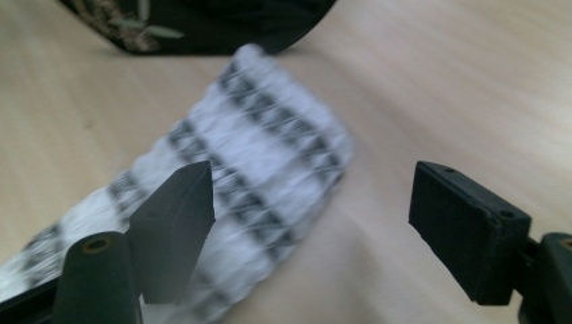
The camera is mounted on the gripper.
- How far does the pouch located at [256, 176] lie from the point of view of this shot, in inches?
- The pouch located at [256, 176] sits about 6.0 in away.
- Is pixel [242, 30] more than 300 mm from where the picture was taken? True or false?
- False.
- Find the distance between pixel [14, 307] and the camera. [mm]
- Pixel [14, 307] sits about 55 mm away.
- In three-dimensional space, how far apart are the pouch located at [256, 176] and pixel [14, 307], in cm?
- That's roughly 10.7 cm.
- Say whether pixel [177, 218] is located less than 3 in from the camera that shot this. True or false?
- True.
